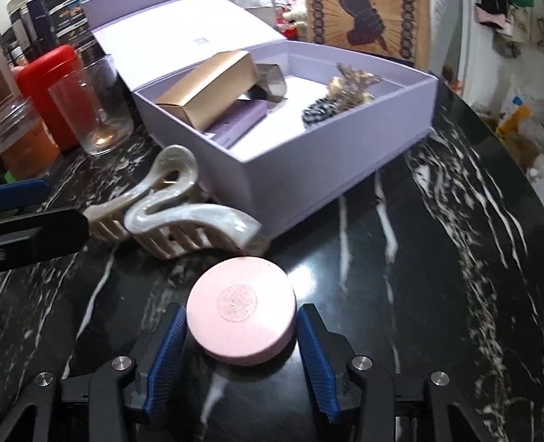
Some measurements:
(1) Depth reading at point (x=284, y=288)? Reply in plain English.
Solution: I'd say 11.7 cm.
(2) Out of the table located at (x=427, y=289) and the pink round compact located at (x=242, y=310), which is closer in? Reply in plain English.
Solution: The pink round compact, by the look of it.
(3) What is the depth value of point (x=360, y=34)? Reply in plain English.
Solution: The camera is 27.0 cm from point (x=360, y=34).
(4) Tell me the distance from the viewpoint to point (x=415, y=372). Reply in plain English.
Solution: 10.4 cm or so.
(5) Which is the far one, point (x=422, y=230) or point (x=256, y=291)? Reply in plain English.
Solution: That would be point (x=422, y=230).
(6) In this picture, how far from the camera is point (x=115, y=65)? Reply in plain English.
Solution: I'd say 26.2 cm.
(7) Let me know the depth of point (x=192, y=308). Reply in plain English.
Solution: About 11.4 cm.
